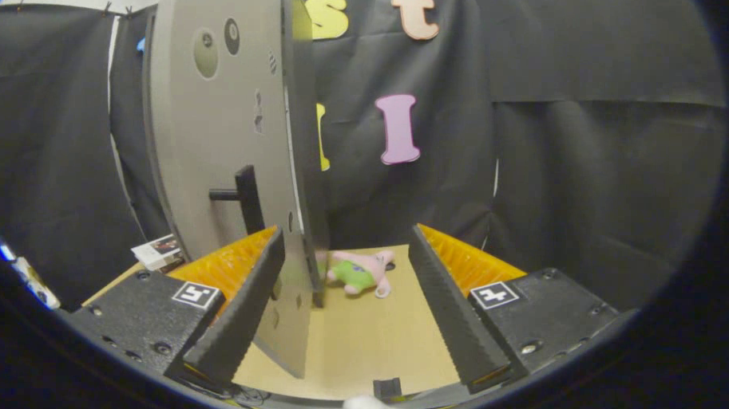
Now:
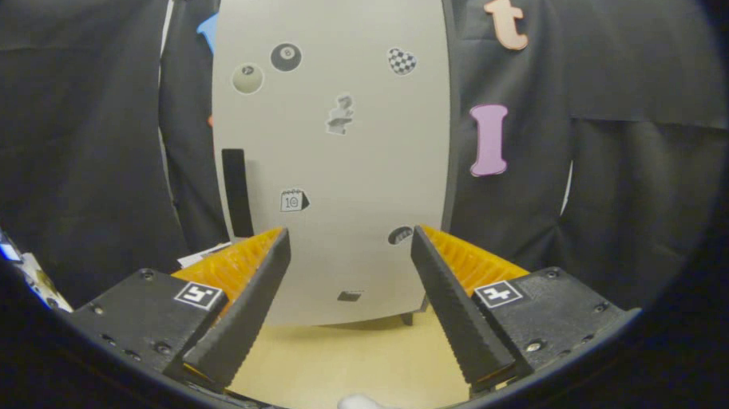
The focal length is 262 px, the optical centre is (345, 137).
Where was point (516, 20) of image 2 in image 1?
[425, 10]
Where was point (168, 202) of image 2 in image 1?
[126, 203]
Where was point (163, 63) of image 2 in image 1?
[111, 78]
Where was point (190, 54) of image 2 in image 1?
[133, 68]
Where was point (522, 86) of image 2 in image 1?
[433, 74]
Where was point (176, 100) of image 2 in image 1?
[124, 111]
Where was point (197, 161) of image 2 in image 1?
[144, 163]
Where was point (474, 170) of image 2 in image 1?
[385, 158]
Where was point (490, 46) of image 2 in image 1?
[396, 38]
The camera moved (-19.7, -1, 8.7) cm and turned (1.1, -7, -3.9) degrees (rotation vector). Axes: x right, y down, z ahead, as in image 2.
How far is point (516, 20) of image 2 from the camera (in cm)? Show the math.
Same point in image 1: (425, 10)
Lens distortion: too large to triangulate
Depth by eye ~ 74.3 cm
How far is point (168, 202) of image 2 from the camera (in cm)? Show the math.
Same point in image 1: (126, 203)
Lens distortion: too large to triangulate
Depth by eye ~ 95.4 cm
